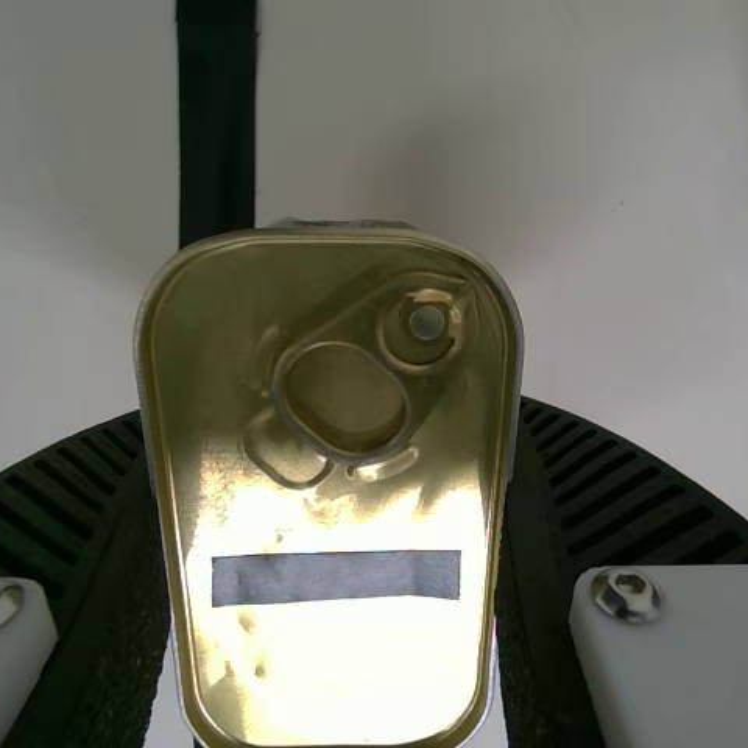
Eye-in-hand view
* **3D dist the gold tin near (329, 370) to the black strip near (278, 577):** 0.033 m
* **physical length of the black strip near (278, 577):** 0.037 m
* **distance camera to the black strip near (278, 577):** 0.092 m
